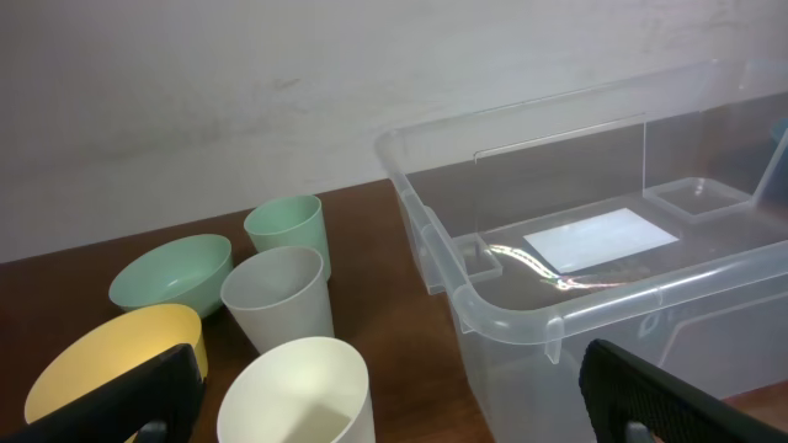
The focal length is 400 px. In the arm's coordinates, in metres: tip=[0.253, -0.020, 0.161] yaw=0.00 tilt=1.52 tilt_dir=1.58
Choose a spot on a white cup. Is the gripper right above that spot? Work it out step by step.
White cup: at (275, 289)
Where the gripper would land: below the image
Gap right in the image ≈ -0.120 m
Gap up in the image ≈ 0.196 m
Image right, in the arm's axes = (cos(yaw), sin(yaw)) = (cos(0.00), sin(0.00)) = (1.000, 0.000)
Image up, in the arm's axes = (-sin(yaw), cos(yaw)) = (0.000, 1.000)
Move = gap right * image right + gap up * image up = -0.120 * (1.000, 0.000) + 0.196 * (0.000, 1.000) = (-0.120, 0.196) m
Goal = tip + move = (0.253, -0.020) + (-0.120, 0.196) = (0.133, 0.176) m
Length of the move = sqrt((-0.120)^2 + 0.196^2) = 0.230 m
Lined up (within 0.02 m)? 0.230 >= 0.02, so no
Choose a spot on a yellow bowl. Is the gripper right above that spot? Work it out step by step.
Yellow bowl: at (156, 326)
Where the gripper would land: below the image
Gap right in the image ≈ -0.229 m
Gap up in the image ≈ 0.187 m
Image right, in the arm's axes = (cos(yaw), sin(yaw)) = (cos(0.00), sin(0.00)) = (1.000, 0.000)
Image up, in the arm's axes = (-sin(yaw), cos(yaw)) = (0.000, 1.000)
Move = gap right * image right + gap up * image up = -0.229 * (1.000, 0.000) + 0.187 * (0.000, 1.000) = (-0.229, 0.187) m
Goal = tip + move = (0.253, -0.020) + (-0.229, 0.187) = (0.024, 0.167) m
Length of the move = sqrt((-0.229)^2 + 0.187^2) = 0.296 m
Lined up (within 0.02 m)? 0.296 >= 0.02, so no
